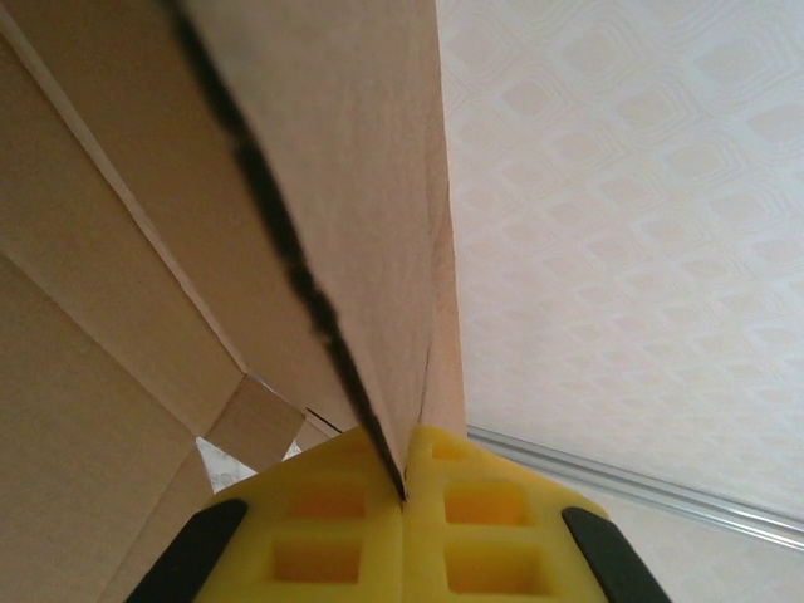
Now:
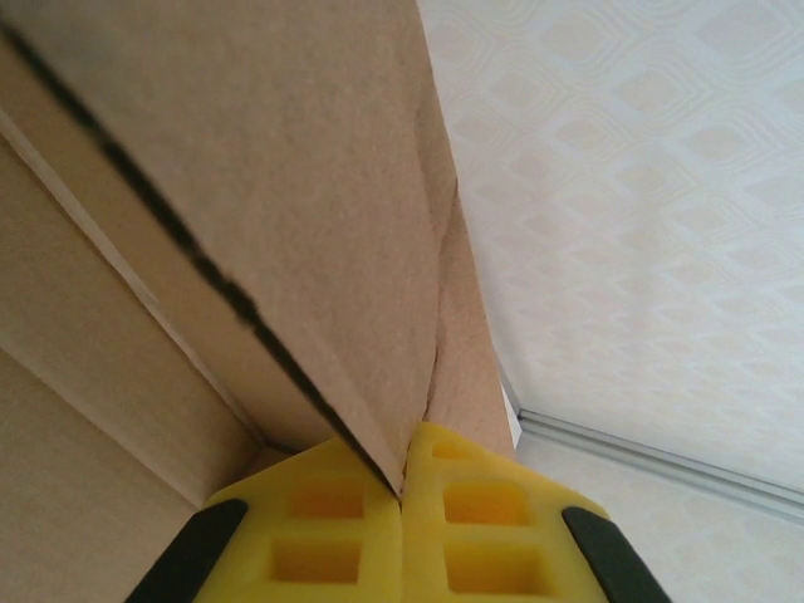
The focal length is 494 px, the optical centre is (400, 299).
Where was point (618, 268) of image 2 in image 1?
[544, 245]
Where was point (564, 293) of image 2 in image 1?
[490, 275]
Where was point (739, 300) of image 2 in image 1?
[647, 277]
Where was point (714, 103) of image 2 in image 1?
[644, 69]
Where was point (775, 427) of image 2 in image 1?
[664, 415]
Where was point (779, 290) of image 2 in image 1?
[681, 265]
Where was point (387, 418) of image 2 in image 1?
moved
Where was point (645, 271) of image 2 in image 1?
[568, 248]
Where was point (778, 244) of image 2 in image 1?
[684, 215]
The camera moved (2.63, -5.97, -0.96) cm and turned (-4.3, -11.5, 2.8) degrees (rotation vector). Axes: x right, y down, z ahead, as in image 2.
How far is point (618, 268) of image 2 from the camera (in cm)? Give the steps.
In image 1: (544, 245)
Lens distortion: small
Without the rotation = (544, 245) rotated by (4.3, 11.5, -2.8) degrees = (658, 190)
Disparity in y = 190 - 268 = -78 px
Pixels from centre = 190 - 299 = -109 px
Depth = (focal length * move down - pixels from centre * move ahead) / disparity = (494 * (-5.97) - (-109) * (-0.96)) / (-78) = (-2949.18 - 104.64) / (-78) = -3053.82 / (-78) = 39.2 cm
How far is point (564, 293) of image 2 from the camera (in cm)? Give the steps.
In image 1: (490, 275)
Lens distortion: small
Without the rotation = (490, 275) rotated by (4.3, 11.5, -2.8) degrees = (597, 228)
Disparity in y = 228 - 293 = -65 px
Pixels from centre = 228 - 299 = -71 px
Depth = (focal length * move down - pixels from centre * move ahead) / disparity = (494 * (-5.97) - (-71) * (-0.96)) / (-65) = (-2949.18 - 68.16) / (-65) = -3017.34 / (-65) = 46.4 cm
